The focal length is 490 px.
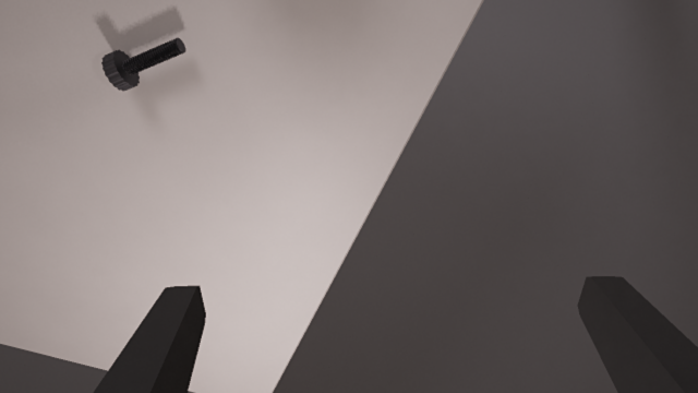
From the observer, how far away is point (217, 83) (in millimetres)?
393

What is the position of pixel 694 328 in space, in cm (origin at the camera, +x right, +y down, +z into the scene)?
(109.4, 41.6, 155.8)

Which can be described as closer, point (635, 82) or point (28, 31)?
point (28, 31)

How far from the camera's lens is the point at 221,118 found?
409 millimetres

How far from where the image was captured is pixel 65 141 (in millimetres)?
421

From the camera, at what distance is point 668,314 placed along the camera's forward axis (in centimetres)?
152.8

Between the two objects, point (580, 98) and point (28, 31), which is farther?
point (580, 98)

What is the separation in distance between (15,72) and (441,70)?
0.34 metres

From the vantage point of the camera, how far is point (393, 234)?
1.36 metres

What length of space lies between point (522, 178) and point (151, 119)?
1.05m

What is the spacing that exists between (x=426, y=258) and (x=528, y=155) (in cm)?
40.1

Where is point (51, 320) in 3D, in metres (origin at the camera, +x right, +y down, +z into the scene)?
(-0.325, 0.136, 0.538)

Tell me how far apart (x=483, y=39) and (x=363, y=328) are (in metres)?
0.94

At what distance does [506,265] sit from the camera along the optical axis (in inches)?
56.05

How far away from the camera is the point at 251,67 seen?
38.6 centimetres

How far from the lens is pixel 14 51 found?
38.0 centimetres

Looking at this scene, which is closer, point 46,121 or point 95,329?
point 46,121
